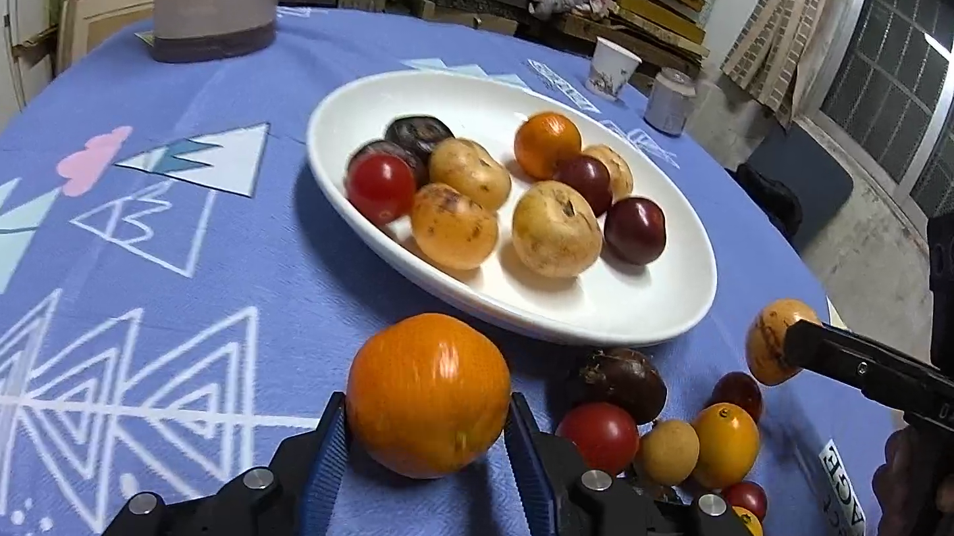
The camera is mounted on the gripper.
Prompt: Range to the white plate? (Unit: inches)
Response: Somewhere near 8 inches.

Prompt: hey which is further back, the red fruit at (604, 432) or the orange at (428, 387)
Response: My answer is the red fruit.

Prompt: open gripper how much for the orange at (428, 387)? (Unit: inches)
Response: roughly 2 inches

